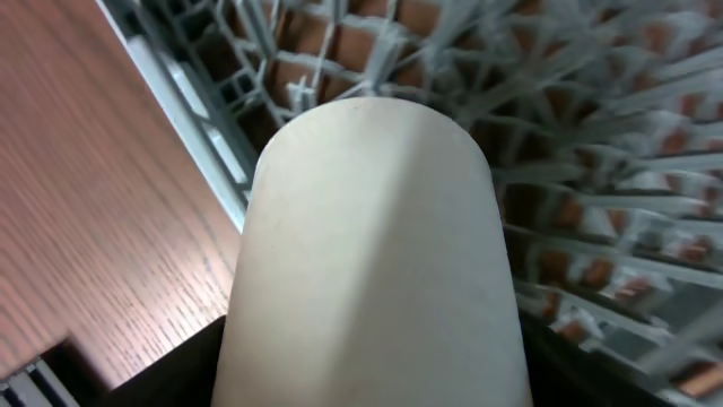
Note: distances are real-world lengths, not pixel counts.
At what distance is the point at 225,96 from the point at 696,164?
356 mm

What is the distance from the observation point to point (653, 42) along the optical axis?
0.886 ft

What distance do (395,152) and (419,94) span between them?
0.19 m

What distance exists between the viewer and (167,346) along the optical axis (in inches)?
10.48

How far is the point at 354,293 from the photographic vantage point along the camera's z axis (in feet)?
0.21

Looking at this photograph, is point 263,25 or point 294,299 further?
point 263,25

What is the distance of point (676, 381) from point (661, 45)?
0.24m

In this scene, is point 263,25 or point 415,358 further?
point 263,25

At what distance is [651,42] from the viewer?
0.885 feet

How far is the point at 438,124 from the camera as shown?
8.9cm

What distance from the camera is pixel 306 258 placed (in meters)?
0.07

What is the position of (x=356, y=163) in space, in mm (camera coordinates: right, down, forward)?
(-2, -9, 79)

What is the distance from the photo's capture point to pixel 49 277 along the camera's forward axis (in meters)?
0.26

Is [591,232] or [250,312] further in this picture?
[591,232]

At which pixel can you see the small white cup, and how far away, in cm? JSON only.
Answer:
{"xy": [373, 249], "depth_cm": 6.9}

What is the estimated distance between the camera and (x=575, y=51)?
0.873 feet

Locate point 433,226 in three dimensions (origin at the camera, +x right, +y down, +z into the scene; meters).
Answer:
(0.014, 0.004, 0.074)

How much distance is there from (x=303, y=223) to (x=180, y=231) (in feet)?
0.73
